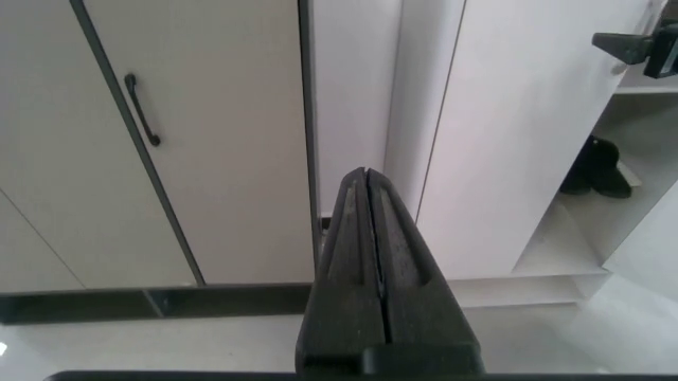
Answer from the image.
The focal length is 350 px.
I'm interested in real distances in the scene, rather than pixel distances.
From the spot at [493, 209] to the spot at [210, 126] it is 45.0cm.
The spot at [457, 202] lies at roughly 55.4cm from the camera.
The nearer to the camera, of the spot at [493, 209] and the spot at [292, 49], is the spot at [292, 49].
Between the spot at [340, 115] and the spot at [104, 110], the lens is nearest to the spot at [104, 110].
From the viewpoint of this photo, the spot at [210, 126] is 44.6cm away.
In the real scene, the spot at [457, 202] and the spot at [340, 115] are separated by 30.2cm, point to point.
